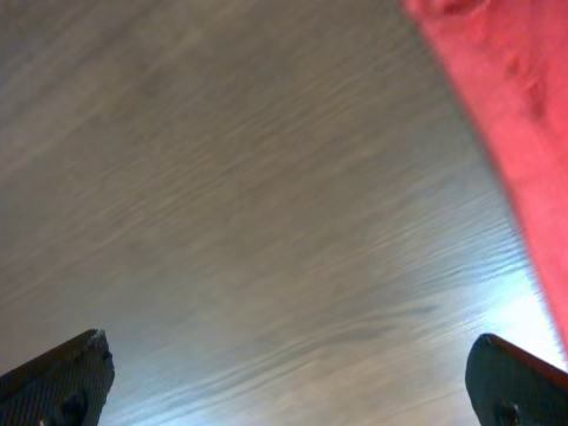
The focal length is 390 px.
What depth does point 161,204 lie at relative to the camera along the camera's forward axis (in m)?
0.325

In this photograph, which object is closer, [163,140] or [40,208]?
[163,140]

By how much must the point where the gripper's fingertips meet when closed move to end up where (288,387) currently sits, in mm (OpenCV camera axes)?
(3, 119, 243)

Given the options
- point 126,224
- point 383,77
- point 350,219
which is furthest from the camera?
point 126,224

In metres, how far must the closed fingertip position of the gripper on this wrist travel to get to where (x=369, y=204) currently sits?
0.218

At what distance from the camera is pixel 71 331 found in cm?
36.3

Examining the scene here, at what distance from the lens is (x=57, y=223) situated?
344 millimetres

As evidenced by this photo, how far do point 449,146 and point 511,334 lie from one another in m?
0.158

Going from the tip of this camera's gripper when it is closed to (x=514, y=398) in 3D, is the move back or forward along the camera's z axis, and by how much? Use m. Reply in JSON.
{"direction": "back", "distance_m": 0.018}

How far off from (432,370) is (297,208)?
0.175 m

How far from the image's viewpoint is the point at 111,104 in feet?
1.038

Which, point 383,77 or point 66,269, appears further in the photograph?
point 66,269

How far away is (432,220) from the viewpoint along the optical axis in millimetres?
293

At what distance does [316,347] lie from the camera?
327 mm

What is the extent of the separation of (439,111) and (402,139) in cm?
3.2

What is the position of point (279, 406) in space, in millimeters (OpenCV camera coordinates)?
(-4, 173, 343)

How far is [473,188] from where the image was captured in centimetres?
28.4

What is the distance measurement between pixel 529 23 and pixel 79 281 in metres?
0.412

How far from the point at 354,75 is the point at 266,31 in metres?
0.074

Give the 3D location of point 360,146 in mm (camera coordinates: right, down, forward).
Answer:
(58, -51, 292)

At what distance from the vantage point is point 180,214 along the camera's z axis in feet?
1.064

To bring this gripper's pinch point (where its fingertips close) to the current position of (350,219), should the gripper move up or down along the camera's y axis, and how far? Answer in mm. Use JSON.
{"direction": "up", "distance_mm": 29}

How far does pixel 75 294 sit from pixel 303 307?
0.212 m

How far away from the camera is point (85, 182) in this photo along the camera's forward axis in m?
0.333

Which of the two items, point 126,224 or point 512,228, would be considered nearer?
point 512,228

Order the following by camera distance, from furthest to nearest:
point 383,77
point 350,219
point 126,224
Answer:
1. point 126,224
2. point 350,219
3. point 383,77

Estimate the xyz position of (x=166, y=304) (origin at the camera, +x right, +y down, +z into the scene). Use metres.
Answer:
(-0.104, 0.081, 0.342)
